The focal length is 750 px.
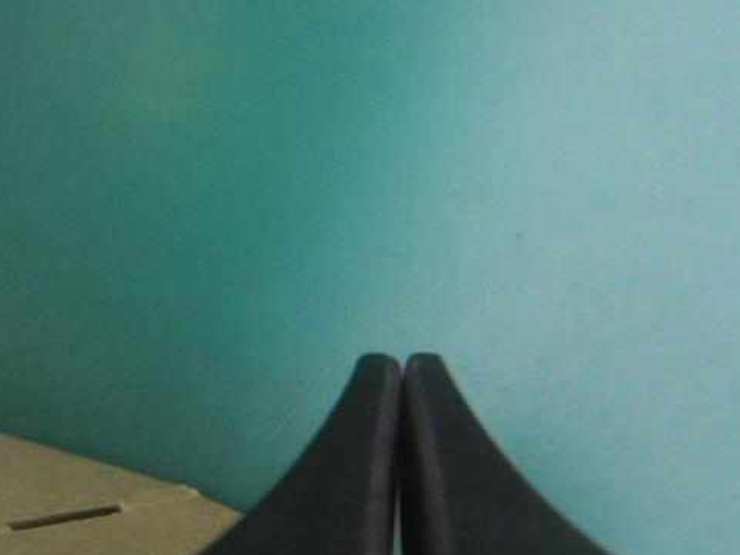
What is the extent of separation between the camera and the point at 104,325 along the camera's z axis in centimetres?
35.4

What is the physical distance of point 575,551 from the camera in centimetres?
7.1

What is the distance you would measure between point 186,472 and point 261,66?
0.19 metres

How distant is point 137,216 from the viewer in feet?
1.20

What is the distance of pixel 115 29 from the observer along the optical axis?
0.40 m

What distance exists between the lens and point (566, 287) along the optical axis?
1.058 feet

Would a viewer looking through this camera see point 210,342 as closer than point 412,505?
No

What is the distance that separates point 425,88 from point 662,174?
0.12 m

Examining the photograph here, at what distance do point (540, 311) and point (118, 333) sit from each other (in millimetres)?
188

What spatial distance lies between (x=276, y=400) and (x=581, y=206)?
0.16 m

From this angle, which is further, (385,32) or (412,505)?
(385,32)

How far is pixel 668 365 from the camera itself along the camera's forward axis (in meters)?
0.31

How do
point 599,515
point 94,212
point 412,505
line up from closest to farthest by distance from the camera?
point 412,505 < point 599,515 < point 94,212

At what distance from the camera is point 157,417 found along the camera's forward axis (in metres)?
0.34

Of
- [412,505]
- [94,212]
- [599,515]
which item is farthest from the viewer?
[94,212]

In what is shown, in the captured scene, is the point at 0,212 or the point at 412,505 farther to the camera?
the point at 0,212

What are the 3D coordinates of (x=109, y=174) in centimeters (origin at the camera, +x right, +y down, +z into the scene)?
(-12.8, -5.1, 37.4)

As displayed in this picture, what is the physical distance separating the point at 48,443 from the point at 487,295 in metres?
0.20

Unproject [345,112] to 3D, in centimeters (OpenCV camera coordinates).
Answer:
(-1.2, -8.0, 36.2)

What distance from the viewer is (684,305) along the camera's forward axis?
31.2 cm

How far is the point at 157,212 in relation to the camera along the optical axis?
14.34 inches

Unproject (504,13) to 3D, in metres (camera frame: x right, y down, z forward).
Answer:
(0.066, -0.130, 0.362)

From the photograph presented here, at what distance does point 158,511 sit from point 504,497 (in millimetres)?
246
